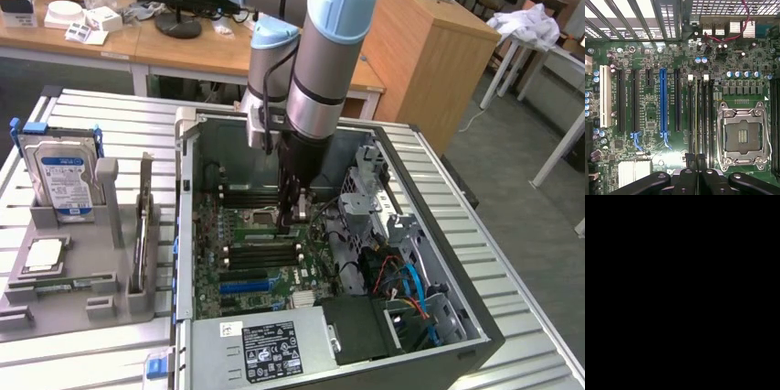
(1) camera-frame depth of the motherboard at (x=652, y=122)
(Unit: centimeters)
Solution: 23.7 cm
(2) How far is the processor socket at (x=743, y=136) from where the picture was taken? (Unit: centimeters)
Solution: 23.5 cm
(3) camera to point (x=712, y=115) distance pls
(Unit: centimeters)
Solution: 23.6 cm
